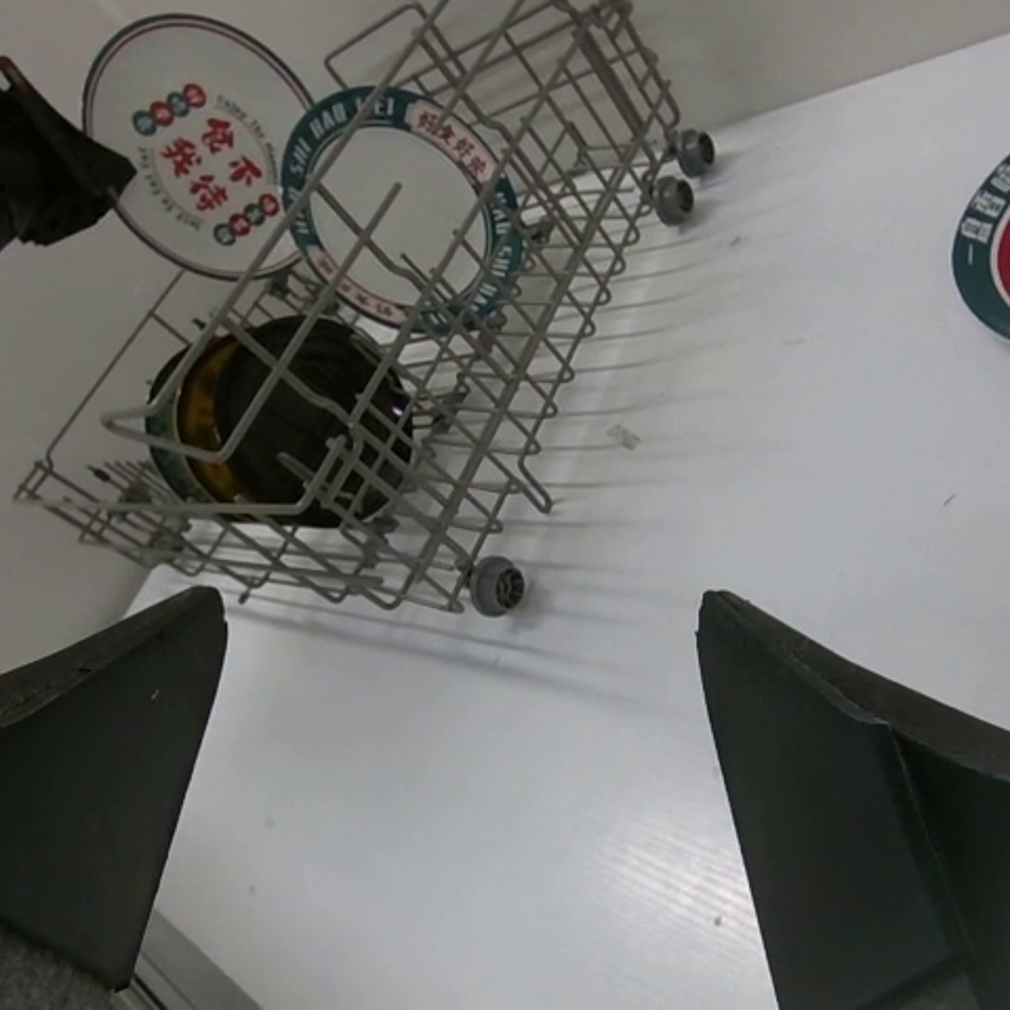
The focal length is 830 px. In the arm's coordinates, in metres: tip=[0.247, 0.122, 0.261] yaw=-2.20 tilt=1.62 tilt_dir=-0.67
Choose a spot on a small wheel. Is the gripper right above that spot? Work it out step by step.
Small wheel: pixel (497, 588)
Where the gripper would land: (893, 938)
Gap right in the image ≈ -0.147 m
Gap up in the image ≈ 0.202 m
Image right, in the arm's axes = (cos(yaw), sin(yaw)) = (cos(-2.20), sin(-2.20)) = (-0.589, -0.808)
Image up, in the arm's axes = (-sin(yaw), cos(yaw)) = (0.808, -0.589)
Move = gap right × image right + gap up × image up = -0.147 × (-0.589, -0.808) + 0.202 × (0.808, -0.589) = (0.250, 0.000) m
Target = tip + move = (0.247, 0.122) + (0.250, 0.000) = (0.497, 0.122) m
Length of the move = √(0.250² + 0.000²) = 0.250 m
Lined up (within 0.02 m)? 0.250 ≥ 0.02, so no
